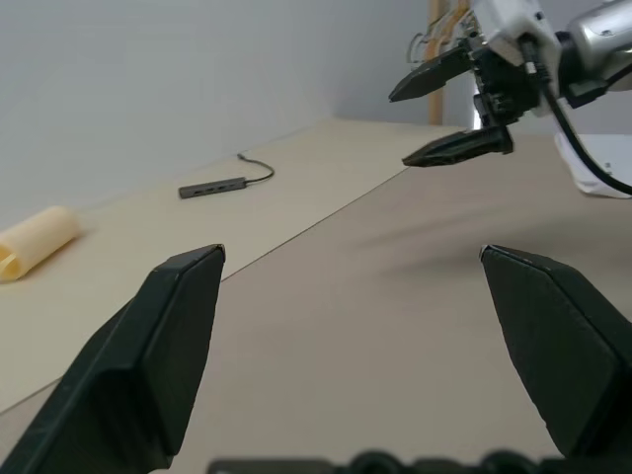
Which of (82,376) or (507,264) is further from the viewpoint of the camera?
(507,264)

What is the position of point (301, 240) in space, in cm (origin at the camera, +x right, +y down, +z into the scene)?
(-1.8, 0.2, 46.1)

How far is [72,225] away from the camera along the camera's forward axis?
1.721ft

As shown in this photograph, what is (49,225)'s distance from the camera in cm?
49.5

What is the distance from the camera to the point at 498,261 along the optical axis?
0.096 meters

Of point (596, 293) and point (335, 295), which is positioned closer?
point (596, 293)

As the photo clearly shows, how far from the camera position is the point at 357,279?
370mm

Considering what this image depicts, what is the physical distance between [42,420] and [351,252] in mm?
369

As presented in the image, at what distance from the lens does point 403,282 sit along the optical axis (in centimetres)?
36.1

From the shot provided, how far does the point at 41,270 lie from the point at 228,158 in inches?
16.81

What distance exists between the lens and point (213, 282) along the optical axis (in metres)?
0.094

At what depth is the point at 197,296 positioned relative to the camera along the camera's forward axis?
80 millimetres

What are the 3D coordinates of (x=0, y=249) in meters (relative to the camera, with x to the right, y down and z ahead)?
(-0.367, 0.013, 0.447)

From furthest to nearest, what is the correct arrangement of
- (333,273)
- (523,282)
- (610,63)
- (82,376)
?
(333,273) > (610,63) > (523,282) > (82,376)

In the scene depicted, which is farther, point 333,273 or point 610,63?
point 333,273

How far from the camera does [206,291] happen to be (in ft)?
0.288

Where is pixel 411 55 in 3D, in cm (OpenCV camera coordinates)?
(19.0, -36.9, 78.3)

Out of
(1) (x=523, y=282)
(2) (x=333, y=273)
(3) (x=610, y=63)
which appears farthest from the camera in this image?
(2) (x=333, y=273)

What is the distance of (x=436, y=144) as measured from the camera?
313 mm

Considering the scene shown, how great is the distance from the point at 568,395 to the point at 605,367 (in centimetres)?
1.2

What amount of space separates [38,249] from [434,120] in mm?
775

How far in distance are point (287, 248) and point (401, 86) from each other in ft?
0.684
